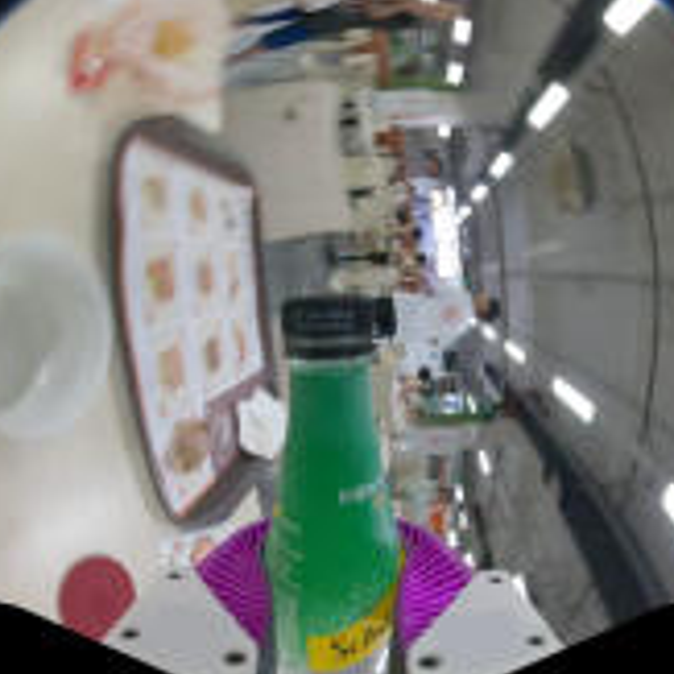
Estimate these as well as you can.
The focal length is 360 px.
Question: Please verify whether the lens is less than 850 cm from the surface at column 303, row 258. Return a boolean.
Answer: true

Question: how about the tray at column 192, row 303, is it farther than 20 cm from the camera
Return a boolean.
Answer: true

Question: Compute the depth difference, the surface at column 121, row 518 minus the surface at column 47, row 440.
Answer: 5 cm

Question: Guess how far the surface at column 200, row 212 is from the lens.
Answer: 37 cm

Question: depth from camera for the surface at column 630, row 233
Answer: 293 cm

Question: Need depth of the surface at column 618, row 357 from the camera.
Answer: 340 cm

Question: The surface at column 609, row 473: less than 180 cm from camera? Return a boolean.
Answer: false

